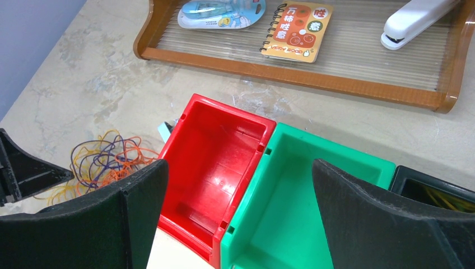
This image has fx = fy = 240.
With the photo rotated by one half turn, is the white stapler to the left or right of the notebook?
Left.
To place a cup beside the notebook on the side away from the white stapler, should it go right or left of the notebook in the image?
Left.
